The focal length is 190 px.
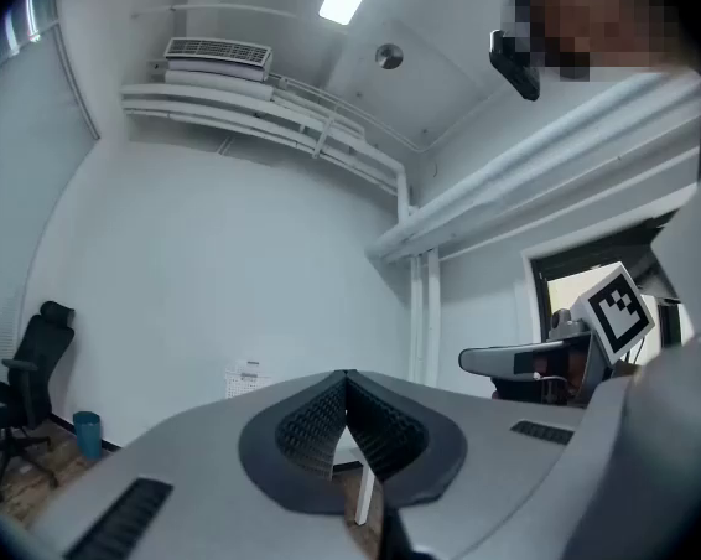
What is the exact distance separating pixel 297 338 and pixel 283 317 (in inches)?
7.61

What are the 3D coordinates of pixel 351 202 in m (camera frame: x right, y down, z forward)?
(0.010, -0.809, 1.861)

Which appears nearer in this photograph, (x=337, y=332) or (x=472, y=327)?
(x=472, y=327)

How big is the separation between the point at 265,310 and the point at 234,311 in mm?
218

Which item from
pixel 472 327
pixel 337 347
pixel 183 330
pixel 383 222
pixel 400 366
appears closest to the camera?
pixel 183 330

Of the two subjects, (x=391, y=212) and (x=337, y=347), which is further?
(x=391, y=212)

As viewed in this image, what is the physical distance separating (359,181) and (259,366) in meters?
2.07

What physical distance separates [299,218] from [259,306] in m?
0.81

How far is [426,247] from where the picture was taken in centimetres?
143.1

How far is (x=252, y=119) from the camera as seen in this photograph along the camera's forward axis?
1.13 metres

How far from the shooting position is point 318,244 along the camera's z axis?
1.58 m

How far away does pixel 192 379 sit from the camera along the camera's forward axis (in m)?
0.92

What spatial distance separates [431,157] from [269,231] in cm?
178.1

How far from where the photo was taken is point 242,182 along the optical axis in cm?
135.0

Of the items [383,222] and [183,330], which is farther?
[383,222]

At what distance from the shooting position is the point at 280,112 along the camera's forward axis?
111.4 cm

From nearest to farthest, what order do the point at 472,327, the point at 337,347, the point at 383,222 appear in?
the point at 472,327 → the point at 337,347 → the point at 383,222

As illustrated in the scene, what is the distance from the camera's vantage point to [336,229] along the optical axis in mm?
1696

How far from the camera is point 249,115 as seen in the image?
110.5 centimetres

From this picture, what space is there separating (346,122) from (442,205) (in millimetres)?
1153

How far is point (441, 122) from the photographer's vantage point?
1414mm

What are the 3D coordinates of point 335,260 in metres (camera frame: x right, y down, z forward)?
(-0.135, -0.169, 1.622)

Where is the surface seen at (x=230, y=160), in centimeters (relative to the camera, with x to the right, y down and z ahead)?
(-107.0, -108.6, 133.2)
